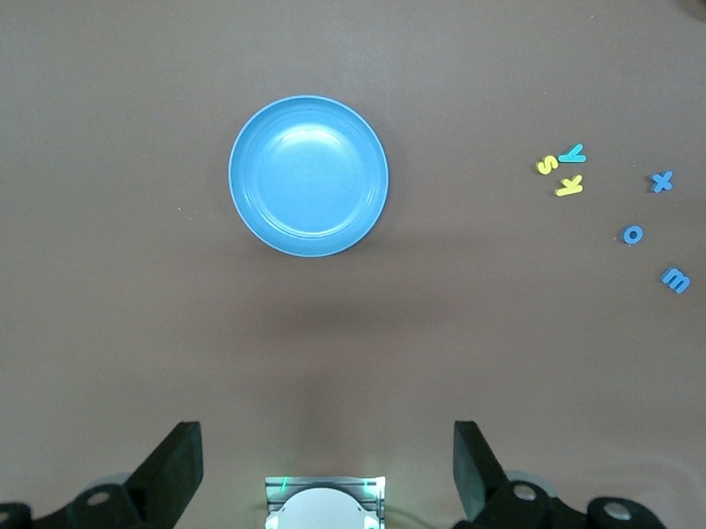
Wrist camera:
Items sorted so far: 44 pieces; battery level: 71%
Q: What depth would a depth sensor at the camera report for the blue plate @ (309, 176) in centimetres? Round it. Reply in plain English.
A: It's 54 centimetres away.
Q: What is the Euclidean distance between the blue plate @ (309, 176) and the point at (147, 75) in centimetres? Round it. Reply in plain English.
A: I get 23 centimetres.
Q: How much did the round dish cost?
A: Can't tell from the photo.
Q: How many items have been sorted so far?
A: 44 pieces
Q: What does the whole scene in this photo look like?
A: A round blue plate lies on a plain grey-brown surface, with six small yellow and blue letter-shaped pieces scattered to its right. Two dark gripper fingers reach in from the bottom corners, with a white rounded device between them.
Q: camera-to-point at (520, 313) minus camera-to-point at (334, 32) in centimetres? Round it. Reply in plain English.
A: About 11 centimetres.
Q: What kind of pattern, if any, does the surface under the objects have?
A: It looks plain, with only soft shadows and faint reflections on it.
